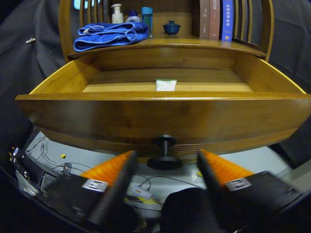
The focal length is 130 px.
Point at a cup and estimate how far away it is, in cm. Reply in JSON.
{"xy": [172, 28], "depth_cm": 40.4}
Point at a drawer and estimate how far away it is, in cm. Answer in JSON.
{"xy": [165, 112], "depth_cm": 12.0}
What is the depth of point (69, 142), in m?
0.165
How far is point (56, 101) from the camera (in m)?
0.113
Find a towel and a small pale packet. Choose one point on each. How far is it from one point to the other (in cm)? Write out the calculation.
Towel: at (109, 35), depth ≈ 24.0 cm
Small pale packet: at (165, 84), depth ≈ 32.0 cm
Gap across the image ≈ 18.1 cm
Depth gap = 32.0 - 24.0 = 8.0 cm
Total distance = √(gap across the image² + depth gap²) = √(18.1² + 8.0²) = 19.8 cm
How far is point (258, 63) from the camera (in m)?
0.264
